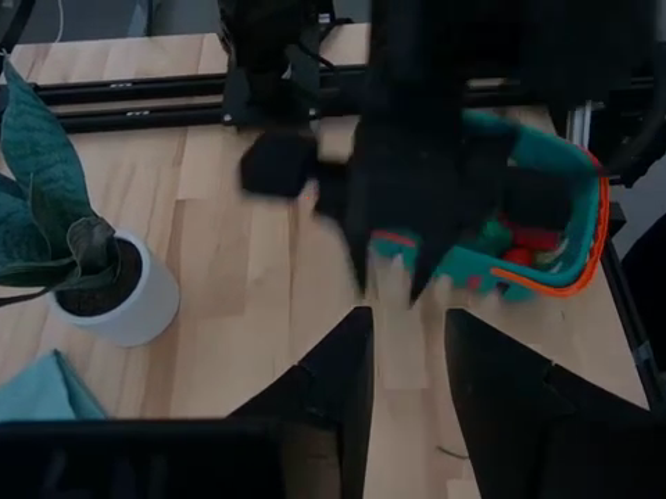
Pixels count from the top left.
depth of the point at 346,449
62mm
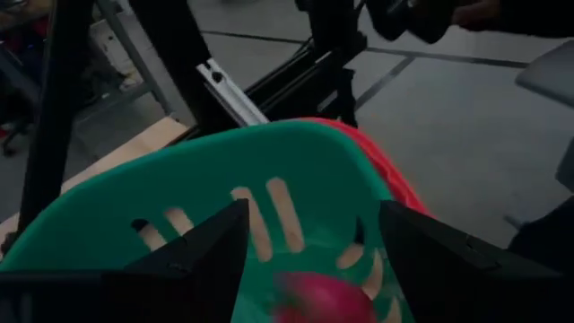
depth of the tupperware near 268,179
200mm
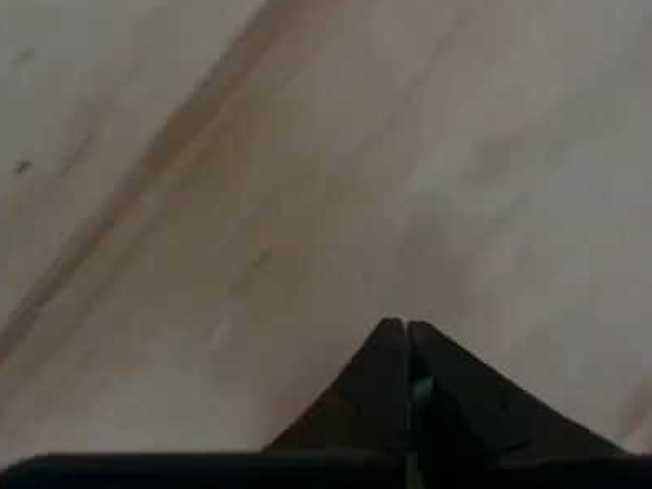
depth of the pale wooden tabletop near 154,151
113mm
